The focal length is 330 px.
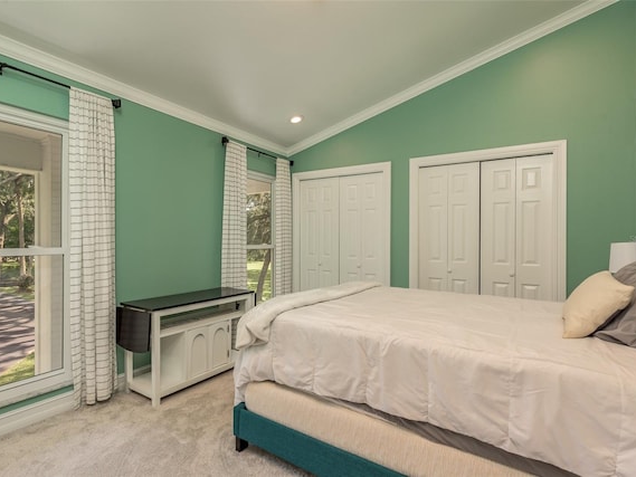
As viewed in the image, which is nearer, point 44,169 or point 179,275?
point 44,169

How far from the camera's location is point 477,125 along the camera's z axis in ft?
10.7

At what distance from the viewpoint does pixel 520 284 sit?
10.3 ft

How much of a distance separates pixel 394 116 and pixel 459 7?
1305 mm

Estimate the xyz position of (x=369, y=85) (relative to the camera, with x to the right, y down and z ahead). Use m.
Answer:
(0.51, -1.54, 3.36)

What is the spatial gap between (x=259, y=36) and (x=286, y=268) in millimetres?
2701

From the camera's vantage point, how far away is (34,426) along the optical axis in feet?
6.86

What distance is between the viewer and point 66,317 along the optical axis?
7.67 feet

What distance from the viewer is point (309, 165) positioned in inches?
172

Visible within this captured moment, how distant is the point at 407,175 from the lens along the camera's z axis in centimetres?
364

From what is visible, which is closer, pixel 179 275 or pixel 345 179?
pixel 179 275

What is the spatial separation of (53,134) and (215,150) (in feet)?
4.60

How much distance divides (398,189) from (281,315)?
7.86 feet

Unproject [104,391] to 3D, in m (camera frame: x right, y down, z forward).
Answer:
(-1.55, 1.11, 2.40)

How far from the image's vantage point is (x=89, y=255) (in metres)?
2.34

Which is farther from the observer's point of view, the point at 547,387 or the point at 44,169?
the point at 44,169

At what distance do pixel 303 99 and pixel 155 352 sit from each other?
265 centimetres

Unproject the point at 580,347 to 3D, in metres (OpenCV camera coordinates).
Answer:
(0.98, 0.41, 1.27)

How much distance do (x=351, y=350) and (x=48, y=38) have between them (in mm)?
2586

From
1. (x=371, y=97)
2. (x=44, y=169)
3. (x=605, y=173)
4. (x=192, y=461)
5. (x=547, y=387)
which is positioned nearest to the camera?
(x=547, y=387)

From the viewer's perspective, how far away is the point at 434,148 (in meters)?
3.49

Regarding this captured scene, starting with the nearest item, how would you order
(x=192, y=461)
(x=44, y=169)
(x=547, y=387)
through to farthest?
(x=547, y=387)
(x=192, y=461)
(x=44, y=169)

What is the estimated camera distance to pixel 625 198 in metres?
2.68
